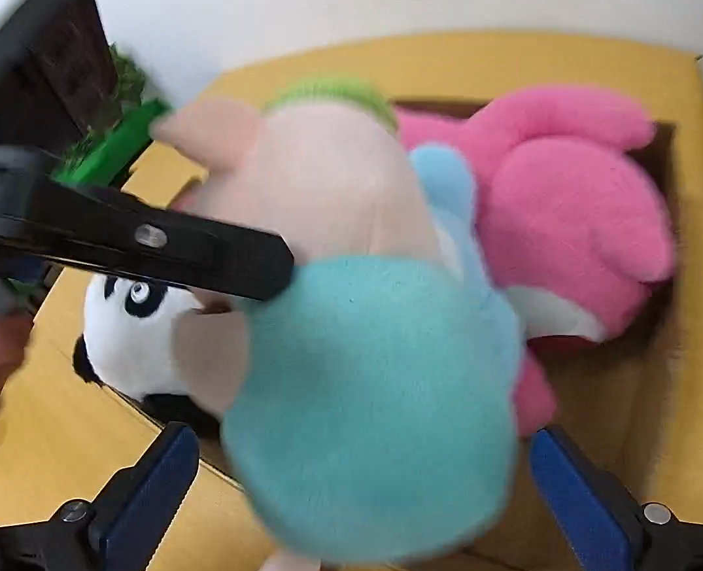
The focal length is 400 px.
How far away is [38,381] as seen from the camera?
1.513 feet

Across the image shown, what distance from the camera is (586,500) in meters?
0.072

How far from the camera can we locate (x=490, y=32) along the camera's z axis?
56.0 cm

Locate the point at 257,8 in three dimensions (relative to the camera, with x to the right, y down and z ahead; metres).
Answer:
(-0.223, -0.644, 0.754)

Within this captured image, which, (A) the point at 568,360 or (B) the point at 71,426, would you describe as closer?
(A) the point at 568,360

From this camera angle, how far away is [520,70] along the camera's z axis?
45.5 centimetres

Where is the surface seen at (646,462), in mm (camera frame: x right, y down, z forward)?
(144, 85, 143)

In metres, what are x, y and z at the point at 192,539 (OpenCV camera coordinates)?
(-0.129, 0.200, 0.256)

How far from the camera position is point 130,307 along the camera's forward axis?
233 millimetres

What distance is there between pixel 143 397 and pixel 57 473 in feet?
0.932

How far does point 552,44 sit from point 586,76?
0.404ft

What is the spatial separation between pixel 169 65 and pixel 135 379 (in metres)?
1.135

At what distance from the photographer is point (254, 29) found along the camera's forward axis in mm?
811

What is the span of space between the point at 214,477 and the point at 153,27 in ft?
3.824

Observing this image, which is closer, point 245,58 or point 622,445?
point 622,445

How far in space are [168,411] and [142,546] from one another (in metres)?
0.178

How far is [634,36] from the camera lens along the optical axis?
1.498 ft

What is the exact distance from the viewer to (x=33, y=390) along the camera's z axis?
17.96 inches

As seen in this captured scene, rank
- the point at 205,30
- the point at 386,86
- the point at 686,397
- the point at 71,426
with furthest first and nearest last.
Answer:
the point at 205,30, the point at 386,86, the point at 71,426, the point at 686,397

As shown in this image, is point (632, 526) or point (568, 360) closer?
point (632, 526)

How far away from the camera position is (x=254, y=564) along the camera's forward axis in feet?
0.756

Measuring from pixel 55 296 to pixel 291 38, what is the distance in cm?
74.0

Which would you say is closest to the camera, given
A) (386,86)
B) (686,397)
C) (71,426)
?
(686,397)
